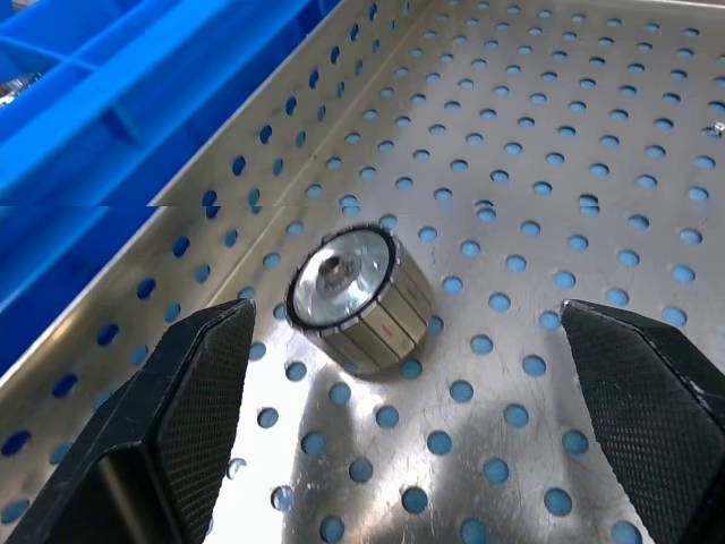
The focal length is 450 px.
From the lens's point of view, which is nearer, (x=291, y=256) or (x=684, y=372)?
(x=684, y=372)

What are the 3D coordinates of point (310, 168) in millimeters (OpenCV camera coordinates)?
(-17, -41, 172)

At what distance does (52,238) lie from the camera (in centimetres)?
10.9

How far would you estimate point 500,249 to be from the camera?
0.467 ft

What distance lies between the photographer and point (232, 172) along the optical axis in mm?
138

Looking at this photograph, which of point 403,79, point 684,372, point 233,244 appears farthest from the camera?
point 403,79

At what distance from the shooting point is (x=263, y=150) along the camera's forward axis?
0.15 metres

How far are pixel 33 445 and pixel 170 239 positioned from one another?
0.06 m

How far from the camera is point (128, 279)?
11.7 centimetres

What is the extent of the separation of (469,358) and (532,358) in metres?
0.02

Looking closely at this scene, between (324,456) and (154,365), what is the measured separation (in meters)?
0.06

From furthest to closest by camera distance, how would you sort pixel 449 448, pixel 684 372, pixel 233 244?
pixel 233 244 → pixel 449 448 → pixel 684 372

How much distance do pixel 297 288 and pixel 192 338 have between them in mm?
49

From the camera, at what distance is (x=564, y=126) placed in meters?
0.17

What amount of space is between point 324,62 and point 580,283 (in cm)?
11.4

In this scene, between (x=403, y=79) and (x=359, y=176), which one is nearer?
(x=359, y=176)

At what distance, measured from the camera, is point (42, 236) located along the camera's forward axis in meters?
0.11

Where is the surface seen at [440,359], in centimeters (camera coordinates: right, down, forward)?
(2.3, 2.4, 12.6)

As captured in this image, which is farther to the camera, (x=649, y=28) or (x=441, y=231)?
(x=649, y=28)

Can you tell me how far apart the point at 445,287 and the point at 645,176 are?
0.08 meters

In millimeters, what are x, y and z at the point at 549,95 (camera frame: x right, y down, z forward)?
(78, -72, 178)

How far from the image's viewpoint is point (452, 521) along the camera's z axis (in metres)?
0.10

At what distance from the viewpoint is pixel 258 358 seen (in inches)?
5.25
